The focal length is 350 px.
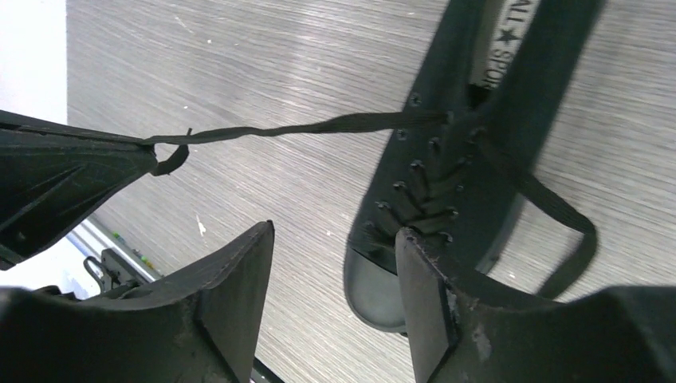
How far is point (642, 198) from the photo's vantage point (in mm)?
173

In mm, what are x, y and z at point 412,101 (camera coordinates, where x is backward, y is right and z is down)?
(-189, 40, -50)

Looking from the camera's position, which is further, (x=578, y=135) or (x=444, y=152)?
(x=578, y=135)

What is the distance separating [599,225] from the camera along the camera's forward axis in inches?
7.26

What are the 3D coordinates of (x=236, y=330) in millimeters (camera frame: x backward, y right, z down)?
(-98, -30, 39)

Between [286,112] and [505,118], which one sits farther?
[286,112]

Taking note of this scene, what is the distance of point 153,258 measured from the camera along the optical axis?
1.441 feet

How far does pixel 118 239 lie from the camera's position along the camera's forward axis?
0.483m

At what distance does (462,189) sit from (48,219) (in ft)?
0.692

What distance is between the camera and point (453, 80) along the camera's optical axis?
0.159 metres

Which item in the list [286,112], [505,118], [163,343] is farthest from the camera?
[286,112]

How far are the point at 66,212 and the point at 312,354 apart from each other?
0.748 feet

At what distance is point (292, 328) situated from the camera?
0.324 metres

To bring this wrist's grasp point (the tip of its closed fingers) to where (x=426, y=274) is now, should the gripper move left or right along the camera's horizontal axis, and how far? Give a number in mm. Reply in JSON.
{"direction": "right", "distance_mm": 27}

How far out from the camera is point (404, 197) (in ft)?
0.614

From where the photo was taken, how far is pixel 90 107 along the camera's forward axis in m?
0.459

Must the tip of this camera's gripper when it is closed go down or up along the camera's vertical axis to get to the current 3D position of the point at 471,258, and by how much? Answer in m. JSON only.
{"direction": "down", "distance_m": 0.019}

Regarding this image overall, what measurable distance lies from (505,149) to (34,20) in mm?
641

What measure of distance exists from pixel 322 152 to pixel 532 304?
22.2 cm

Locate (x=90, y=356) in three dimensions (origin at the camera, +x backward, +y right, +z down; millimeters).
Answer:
(-46, -34, 22)

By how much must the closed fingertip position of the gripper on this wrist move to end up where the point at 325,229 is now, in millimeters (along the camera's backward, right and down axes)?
(-134, -9, 13)

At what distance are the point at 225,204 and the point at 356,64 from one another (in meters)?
0.192

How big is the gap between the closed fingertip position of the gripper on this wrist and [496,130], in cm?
8.4

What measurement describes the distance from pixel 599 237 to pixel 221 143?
30.4cm

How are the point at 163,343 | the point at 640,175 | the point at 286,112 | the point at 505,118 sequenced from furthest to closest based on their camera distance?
the point at 286,112, the point at 640,175, the point at 505,118, the point at 163,343

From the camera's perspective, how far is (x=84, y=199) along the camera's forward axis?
0.601ft

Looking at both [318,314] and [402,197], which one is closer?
[402,197]
